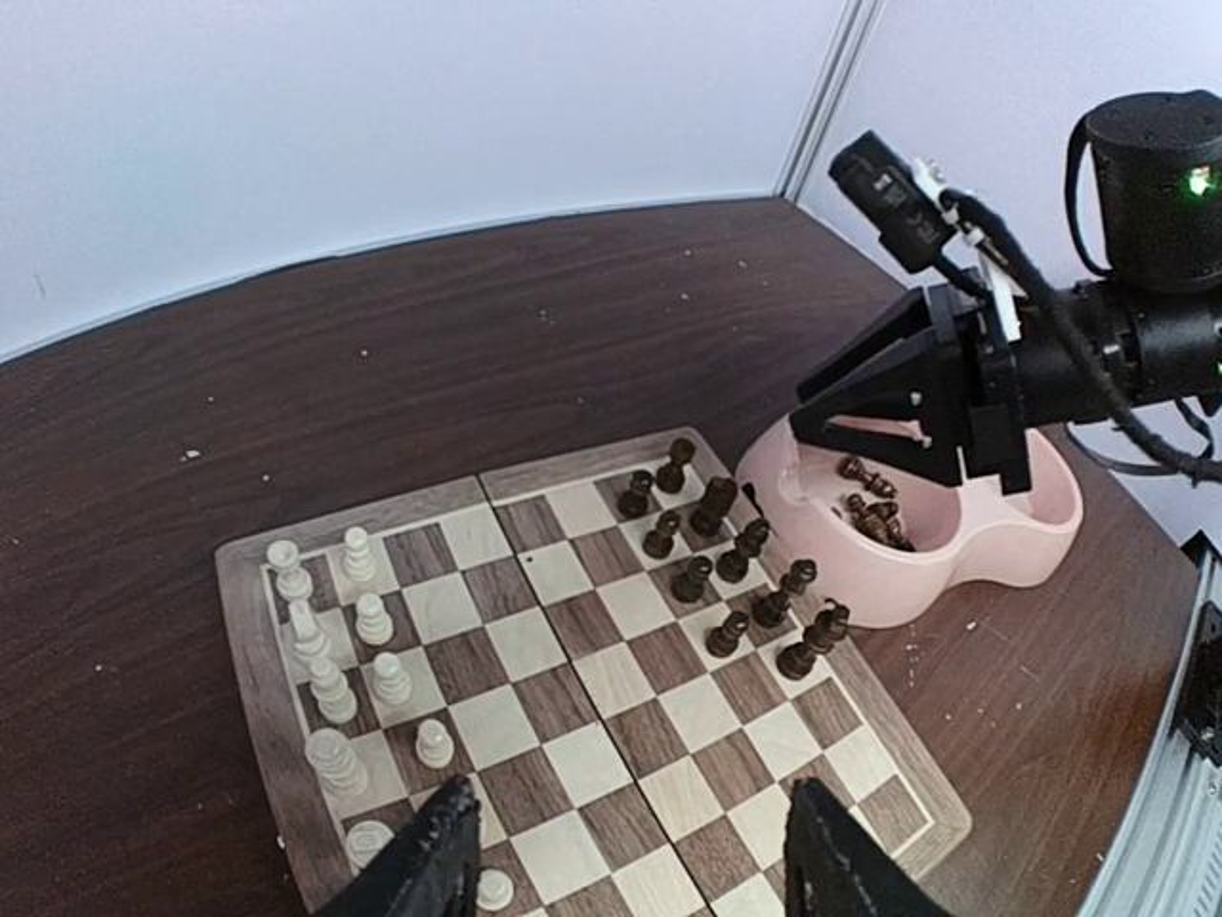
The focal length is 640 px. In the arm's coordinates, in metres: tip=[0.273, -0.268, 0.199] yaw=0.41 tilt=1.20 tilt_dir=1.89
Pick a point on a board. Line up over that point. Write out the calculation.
Board: pixel (634, 759)
Going straight down, the gripper lands at: (536, 903)
Error right in the image: about 0.038 m
Error up in the image: about 0.064 m
Image right, in the arm's axes = (cos(yaw), sin(yaw)) = (cos(0.41), sin(0.41)) = (0.917, 0.399)
Image up, in the arm's axes = (-sin(yaw), cos(yaw)) = (-0.399, 0.917)
Move = error right * image right + error up * image up = 0.038 * (0.917, 0.399) + 0.064 * (-0.399, 0.917) = (0.009, 0.074) m
Target = tip + move = (0.273, -0.268) + (0.009, 0.074) = (0.282, -0.194) m
Length of the move = sqrt(0.009^2 + 0.074^2) = 0.075 m
Already lined up (within 0.02 m)? 0.075 >= 0.02, so no
